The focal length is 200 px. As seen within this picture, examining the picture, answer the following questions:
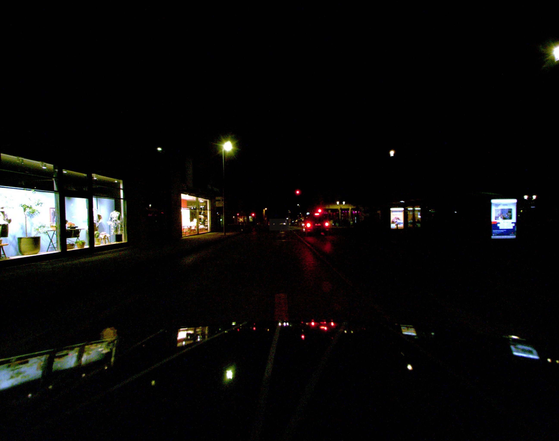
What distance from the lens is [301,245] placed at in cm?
1174

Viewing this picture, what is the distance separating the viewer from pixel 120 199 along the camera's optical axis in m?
10.2

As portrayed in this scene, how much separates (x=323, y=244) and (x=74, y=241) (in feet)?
40.2

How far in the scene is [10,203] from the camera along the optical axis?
21.4 feet

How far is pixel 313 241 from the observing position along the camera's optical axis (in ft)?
45.4

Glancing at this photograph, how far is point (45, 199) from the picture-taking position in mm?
7547

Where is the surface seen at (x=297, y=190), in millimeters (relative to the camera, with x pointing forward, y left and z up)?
(33899, -2831, 5533)

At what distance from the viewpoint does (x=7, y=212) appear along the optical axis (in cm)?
645

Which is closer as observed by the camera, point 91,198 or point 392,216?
point 91,198

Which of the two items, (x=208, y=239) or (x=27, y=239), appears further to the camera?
(x=208, y=239)

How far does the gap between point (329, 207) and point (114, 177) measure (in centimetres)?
3388

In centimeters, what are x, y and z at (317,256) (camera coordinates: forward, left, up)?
(824, -157, -144)

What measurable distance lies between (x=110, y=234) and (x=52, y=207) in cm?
243

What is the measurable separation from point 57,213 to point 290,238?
1270 cm

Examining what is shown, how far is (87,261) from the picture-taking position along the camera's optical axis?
752cm

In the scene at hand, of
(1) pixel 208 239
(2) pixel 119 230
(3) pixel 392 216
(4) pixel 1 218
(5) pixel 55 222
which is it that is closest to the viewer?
(4) pixel 1 218

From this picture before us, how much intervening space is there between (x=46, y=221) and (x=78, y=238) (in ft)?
3.82

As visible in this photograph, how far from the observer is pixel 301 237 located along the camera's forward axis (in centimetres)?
1692

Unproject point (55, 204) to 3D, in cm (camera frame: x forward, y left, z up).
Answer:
(784, 900, 71)

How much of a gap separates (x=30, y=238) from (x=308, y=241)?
13.0m

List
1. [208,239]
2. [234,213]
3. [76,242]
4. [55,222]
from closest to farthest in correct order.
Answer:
1. [55,222]
2. [76,242]
3. [208,239]
4. [234,213]

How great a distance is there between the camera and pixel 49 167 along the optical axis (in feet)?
23.0

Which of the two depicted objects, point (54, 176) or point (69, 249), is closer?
point (69, 249)
